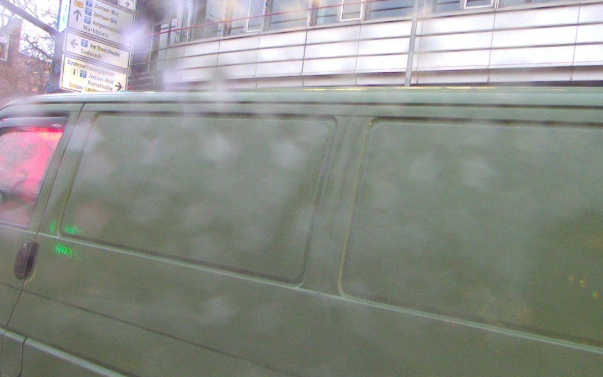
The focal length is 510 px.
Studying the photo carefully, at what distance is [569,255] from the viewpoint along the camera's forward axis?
116cm

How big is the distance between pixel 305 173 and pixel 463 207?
499 millimetres

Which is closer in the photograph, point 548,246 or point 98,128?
point 548,246

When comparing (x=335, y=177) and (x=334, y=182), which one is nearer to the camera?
(x=335, y=177)

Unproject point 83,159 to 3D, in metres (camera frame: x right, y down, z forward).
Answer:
(-0.89, -0.11, 2.04)

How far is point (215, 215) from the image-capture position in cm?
171

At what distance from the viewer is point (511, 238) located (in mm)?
1320

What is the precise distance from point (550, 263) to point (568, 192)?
0.59 ft

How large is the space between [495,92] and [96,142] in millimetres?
1510

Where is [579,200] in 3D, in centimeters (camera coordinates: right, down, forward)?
(68, 3, 129)

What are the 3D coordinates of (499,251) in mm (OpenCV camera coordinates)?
(493, 152, 1311)

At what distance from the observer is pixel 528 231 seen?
3.93 feet

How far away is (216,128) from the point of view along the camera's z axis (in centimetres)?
170

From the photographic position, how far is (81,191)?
78.8 inches

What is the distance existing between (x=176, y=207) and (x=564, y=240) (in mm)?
1095

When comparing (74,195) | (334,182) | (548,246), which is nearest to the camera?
(548,246)

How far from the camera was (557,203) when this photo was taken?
3.91ft

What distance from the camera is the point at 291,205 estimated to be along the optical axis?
56.9 inches

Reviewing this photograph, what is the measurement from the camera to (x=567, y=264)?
125 cm

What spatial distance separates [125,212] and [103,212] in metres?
0.12

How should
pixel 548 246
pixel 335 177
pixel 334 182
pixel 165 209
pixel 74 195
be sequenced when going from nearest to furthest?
pixel 548 246 → pixel 335 177 → pixel 334 182 → pixel 165 209 → pixel 74 195

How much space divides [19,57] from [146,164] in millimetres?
15192

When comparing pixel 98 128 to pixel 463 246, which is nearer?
pixel 463 246
